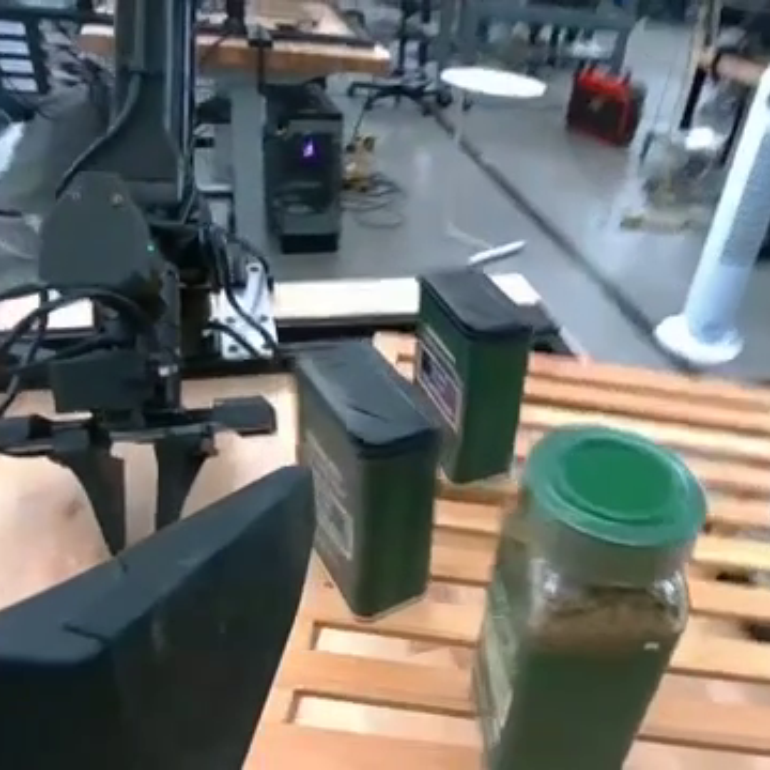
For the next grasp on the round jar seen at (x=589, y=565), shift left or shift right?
Right
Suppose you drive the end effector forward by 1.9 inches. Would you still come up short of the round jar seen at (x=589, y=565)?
No
